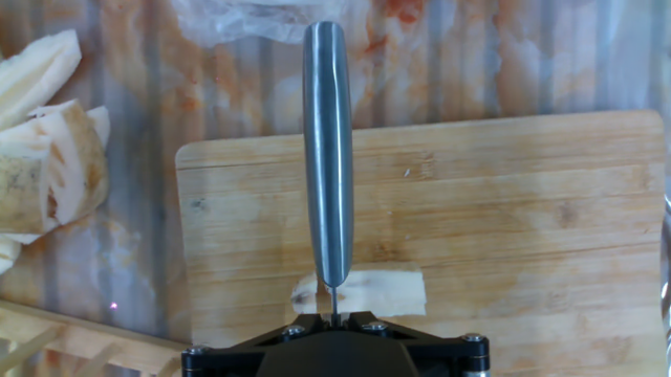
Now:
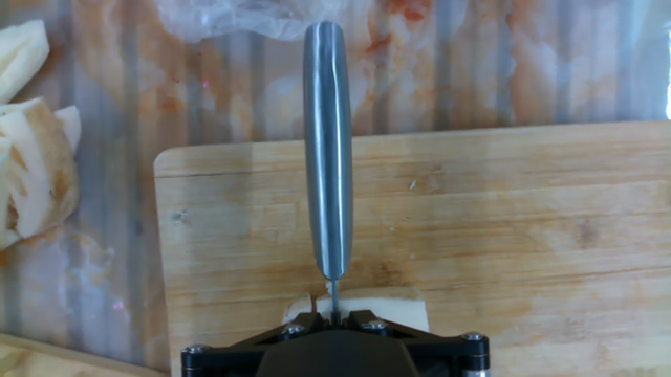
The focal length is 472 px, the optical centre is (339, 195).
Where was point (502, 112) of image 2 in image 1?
[489, 105]
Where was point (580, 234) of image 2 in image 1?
[561, 214]
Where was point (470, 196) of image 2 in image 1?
[459, 182]
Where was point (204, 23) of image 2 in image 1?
[219, 30]
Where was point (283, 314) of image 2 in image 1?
[292, 290]
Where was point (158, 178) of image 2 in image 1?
[179, 170]
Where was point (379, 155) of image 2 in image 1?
[376, 146]
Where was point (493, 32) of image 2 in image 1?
[480, 32]
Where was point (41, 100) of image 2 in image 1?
[76, 101]
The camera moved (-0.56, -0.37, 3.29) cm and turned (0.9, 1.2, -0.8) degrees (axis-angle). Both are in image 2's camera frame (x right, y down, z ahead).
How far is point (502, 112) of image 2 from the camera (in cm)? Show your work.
Match in image 1: (489, 105)
Lens distortion: small
Corrected for the turn = (489, 105) rotated by (-0.9, -1.2, 0.8) degrees = (479, 115)
Parallax in x = 479 − 502 = -23 px
Pixels from centre = 479 − 339 = 140 px
Depth = (focal length × move right − pixels from centre × move ahead) ÷ parallax = (472 × (-0.56) − 140 × 3.29) ÷ (-23) = (-264.32 − 460.6) ÷ (-23) = -724.92 ÷ (-23) = 31.5 cm
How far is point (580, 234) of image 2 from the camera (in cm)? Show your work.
Match in image 1: (561, 214)
Lens distortion: small
Corrected for the turn = (561, 214) rotated by (-0.9, -1.2, 0.8) degrees = (549, 224)
Parallax in x = 549 − 580 = -31 px
Pixels from centre = 549 − 339 = 210 px
Depth = (focal length × move right − pixels from centre × move ahead) ÷ parallax = (472 × (-0.56) − 210 × 3.29) ÷ (-31) = (-264.32 − 690.9) ÷ (-31) = -955.22 ÷ (-31) = 30.8 cm
